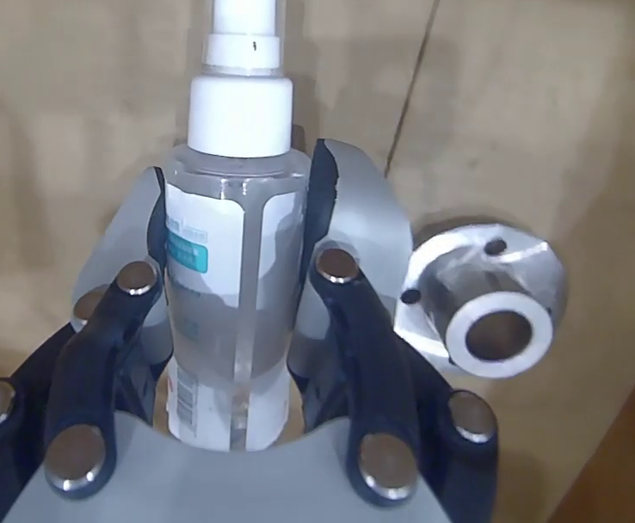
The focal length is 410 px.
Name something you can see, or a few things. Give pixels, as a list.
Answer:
- metal flange (483, 300)

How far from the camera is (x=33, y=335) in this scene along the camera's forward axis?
16.1 centimetres

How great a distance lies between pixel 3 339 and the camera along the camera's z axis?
6.31 inches

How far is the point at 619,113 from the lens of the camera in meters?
0.138

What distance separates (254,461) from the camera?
0.065m
